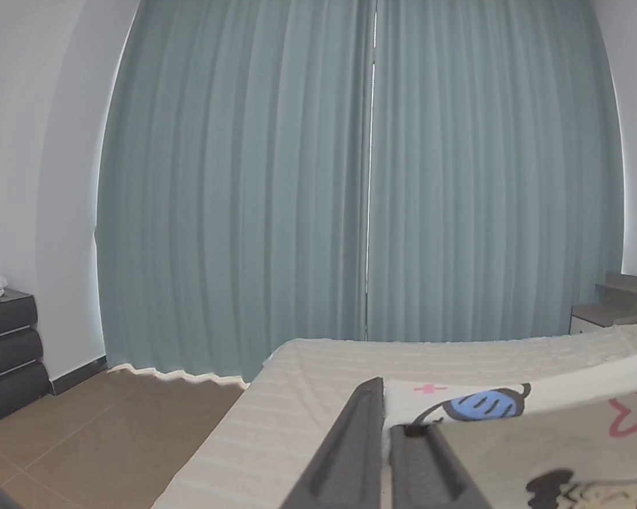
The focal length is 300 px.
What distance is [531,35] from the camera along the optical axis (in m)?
1.255

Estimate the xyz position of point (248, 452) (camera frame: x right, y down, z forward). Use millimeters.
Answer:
(-173, 442, 612)

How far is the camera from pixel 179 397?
1589 millimetres

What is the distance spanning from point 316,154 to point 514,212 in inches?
43.76

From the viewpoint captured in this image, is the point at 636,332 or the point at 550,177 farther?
the point at 550,177

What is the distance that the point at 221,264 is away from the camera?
1619 millimetres

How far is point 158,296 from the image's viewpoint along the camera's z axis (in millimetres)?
1702

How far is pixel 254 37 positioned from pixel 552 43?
187.8 cm

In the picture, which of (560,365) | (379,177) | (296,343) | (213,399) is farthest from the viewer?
(213,399)

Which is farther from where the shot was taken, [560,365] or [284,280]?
[284,280]

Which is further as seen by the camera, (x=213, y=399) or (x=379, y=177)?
(x=213, y=399)

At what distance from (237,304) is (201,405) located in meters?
0.591

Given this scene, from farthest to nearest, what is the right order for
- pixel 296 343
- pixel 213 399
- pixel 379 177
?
pixel 213 399
pixel 379 177
pixel 296 343

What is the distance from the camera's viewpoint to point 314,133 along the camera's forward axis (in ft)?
4.855

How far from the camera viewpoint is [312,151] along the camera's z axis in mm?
1488

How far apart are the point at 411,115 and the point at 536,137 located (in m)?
0.754

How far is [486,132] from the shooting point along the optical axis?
135.5 centimetres

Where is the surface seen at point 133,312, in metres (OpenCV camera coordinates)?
(-1.148, 0.364, 1.741)

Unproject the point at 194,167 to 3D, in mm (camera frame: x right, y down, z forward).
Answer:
(-699, -468, 1599)

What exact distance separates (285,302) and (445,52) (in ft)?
5.408

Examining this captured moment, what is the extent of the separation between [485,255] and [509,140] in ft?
2.193

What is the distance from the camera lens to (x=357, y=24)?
140.8 centimetres

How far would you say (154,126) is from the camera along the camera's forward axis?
1623 mm
